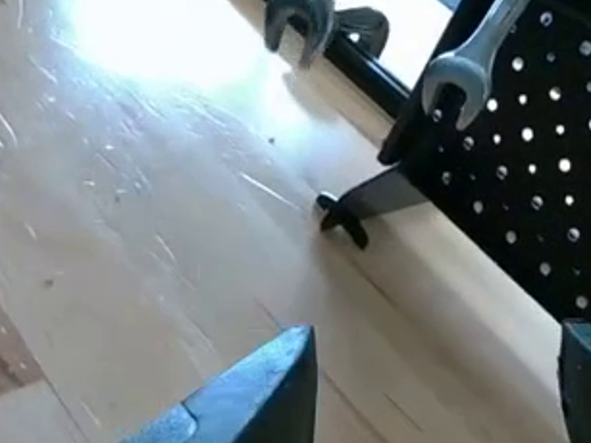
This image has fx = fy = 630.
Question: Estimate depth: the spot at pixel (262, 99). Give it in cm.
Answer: 40.8 centimetres

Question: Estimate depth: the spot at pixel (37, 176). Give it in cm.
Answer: 27.2 centimetres

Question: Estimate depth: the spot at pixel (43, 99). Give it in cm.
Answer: 31.3 centimetres

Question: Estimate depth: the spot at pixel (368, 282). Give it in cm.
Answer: 30.7 centimetres

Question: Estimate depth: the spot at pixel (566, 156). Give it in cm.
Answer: 29.6 centimetres

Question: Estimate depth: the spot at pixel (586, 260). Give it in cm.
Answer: 29.8 centimetres

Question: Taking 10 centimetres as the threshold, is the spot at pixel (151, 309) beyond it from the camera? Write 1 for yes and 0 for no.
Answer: 1

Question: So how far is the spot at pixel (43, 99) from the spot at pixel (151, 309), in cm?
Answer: 13.2 centimetres

